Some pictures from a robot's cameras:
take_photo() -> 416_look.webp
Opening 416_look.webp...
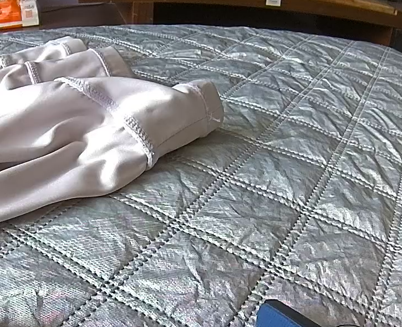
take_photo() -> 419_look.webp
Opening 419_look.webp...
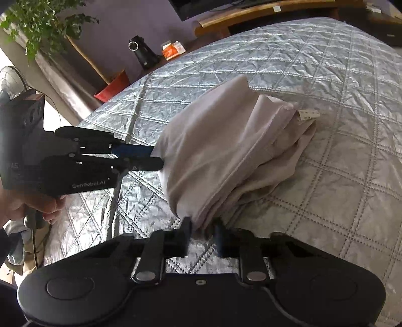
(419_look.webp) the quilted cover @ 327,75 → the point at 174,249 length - 27 cm
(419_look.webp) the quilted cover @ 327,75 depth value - 16 cm
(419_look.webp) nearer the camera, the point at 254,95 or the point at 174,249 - the point at 174,249
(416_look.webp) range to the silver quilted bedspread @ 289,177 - 23 cm
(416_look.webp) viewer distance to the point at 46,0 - 103 cm
